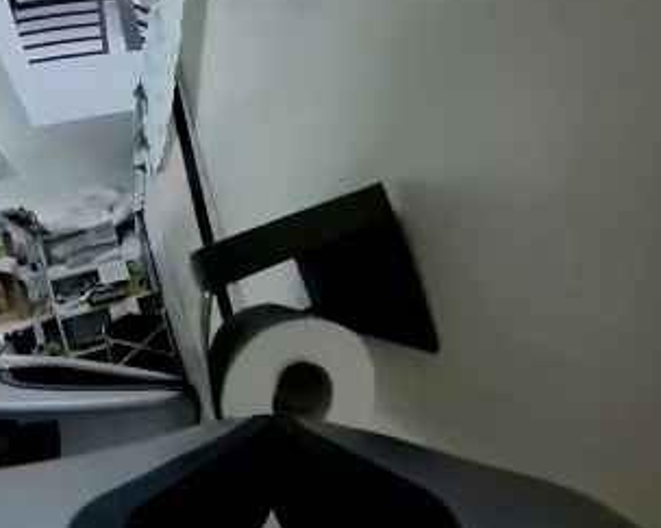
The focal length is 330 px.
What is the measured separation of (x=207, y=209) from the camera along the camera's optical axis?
777 millimetres

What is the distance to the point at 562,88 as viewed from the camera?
8.4 cm

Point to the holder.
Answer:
[320, 270]

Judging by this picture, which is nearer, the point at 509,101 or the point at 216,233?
the point at 509,101

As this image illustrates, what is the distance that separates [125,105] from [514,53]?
286.7 cm

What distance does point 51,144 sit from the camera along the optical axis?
6.821 feet

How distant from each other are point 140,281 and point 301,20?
338.6 cm

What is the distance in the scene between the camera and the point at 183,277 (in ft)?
4.02

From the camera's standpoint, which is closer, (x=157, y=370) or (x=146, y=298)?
(x=157, y=370)

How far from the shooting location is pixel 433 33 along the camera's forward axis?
11.4cm

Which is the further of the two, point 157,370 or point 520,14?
point 157,370

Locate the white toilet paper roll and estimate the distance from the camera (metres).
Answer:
[283, 368], 0.160 metres

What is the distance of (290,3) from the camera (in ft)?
0.63

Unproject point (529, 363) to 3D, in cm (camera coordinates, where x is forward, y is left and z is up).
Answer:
(12.4, -8.2, -4.1)

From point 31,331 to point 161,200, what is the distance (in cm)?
198.8

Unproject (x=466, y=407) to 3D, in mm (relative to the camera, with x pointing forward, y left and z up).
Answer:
(166, -74, -76)

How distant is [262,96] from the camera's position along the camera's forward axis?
29.1cm

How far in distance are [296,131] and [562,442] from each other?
0.25 meters

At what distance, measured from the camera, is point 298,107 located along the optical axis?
0.23m
